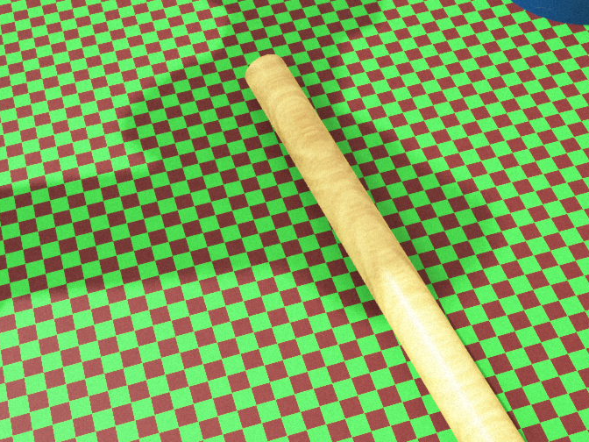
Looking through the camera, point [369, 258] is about 0.459 m away.
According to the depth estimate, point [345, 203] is 0.476 m from the camera.
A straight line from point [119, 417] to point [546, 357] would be 0.205 m long.
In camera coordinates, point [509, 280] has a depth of 0.478 m.
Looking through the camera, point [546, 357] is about 0.453 m away.
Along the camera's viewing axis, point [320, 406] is 0.439 m out.
